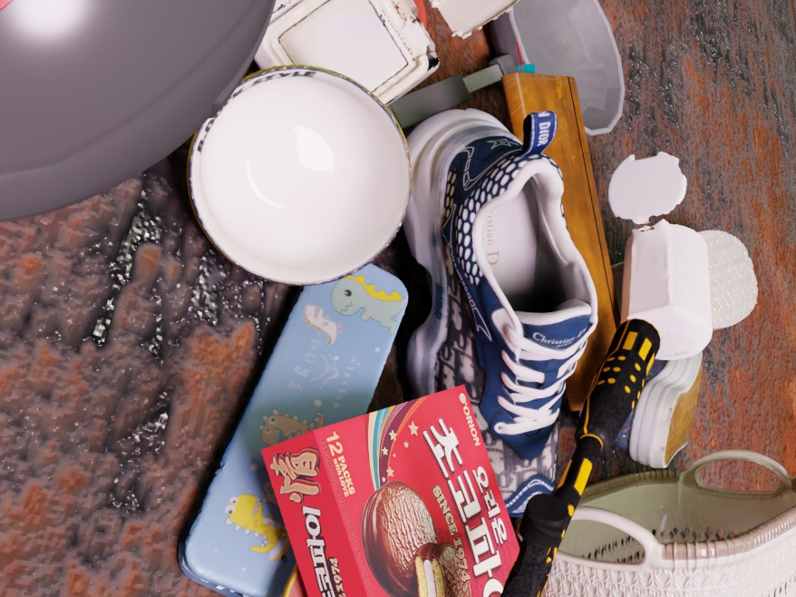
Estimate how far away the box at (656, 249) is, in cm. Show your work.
Edges: (650, 156), (673, 360)
Real size parallel to the image plane ≈ 17.7 cm
Size in pixels = √((673 − 650)² + (360 − 156)²) = 205 px
Focal length ≈ 830 px
Depth = focal length × real size ÷ size in pixels = 830 × 17.7 ÷ 205 = 71.7 cm
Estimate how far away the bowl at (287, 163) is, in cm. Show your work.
Edges: (189, 176), (410, 176)
Real size parallel to the image plane ≈ 12.5 cm
Size in pixels = 410 − 189 = 221 px
Depth = focal length × real size ÷ size in pixels = 830 × 12.5 ÷ 221 = 46.9 cm
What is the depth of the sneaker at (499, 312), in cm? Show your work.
Edges: (504, 127), (509, 515)
Real size parallel to the image plane ≈ 23.7 cm
Size in pixels = √((509 − 504)² + (515 − 127)²) = 388 px
Depth = focal length × real size ÷ size in pixels = 830 × 23.7 ÷ 388 = 50.7 cm
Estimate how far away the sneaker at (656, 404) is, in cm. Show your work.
Edges: (701, 353), (639, 463)
Real size parallel to the image plane ≈ 11.2 cm
Size in pixels = √((701 − 639)² + (463 − 353)²) = 126 px
Depth = focal length × real size ÷ size in pixels = 830 × 11.2 ÷ 126 = 73.8 cm
